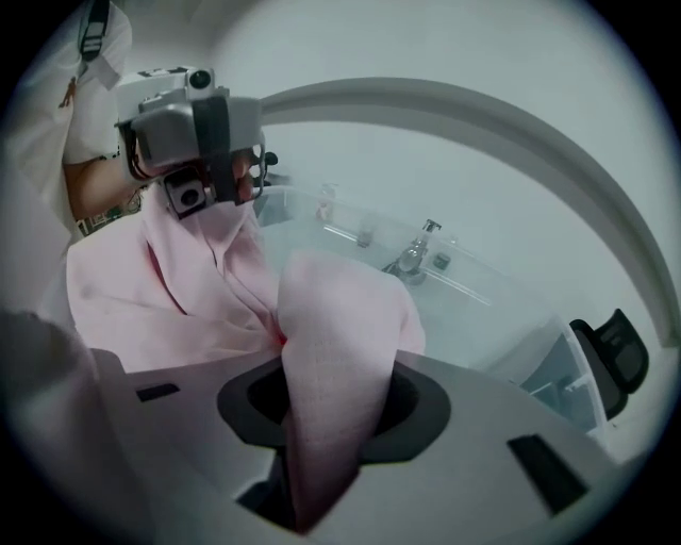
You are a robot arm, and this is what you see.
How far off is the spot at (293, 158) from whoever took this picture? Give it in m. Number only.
0.916
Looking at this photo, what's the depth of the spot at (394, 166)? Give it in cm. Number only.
60.7
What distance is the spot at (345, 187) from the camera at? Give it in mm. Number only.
798
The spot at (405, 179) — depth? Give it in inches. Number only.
23.7
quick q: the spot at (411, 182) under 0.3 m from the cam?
no
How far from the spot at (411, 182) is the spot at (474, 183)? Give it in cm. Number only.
24.9
